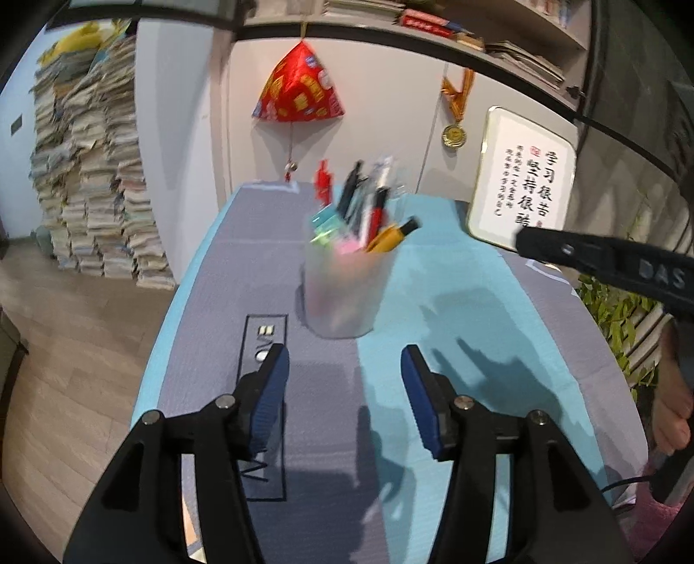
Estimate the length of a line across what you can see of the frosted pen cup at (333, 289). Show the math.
Physical size ≈ 6.2 cm
Edge pixels: (303, 284), (381, 297)
Size in pixels = √((381 - 303)² + (297 - 284)²) = 79 px
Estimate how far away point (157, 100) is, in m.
0.399
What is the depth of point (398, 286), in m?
0.294
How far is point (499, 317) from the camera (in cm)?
27.8
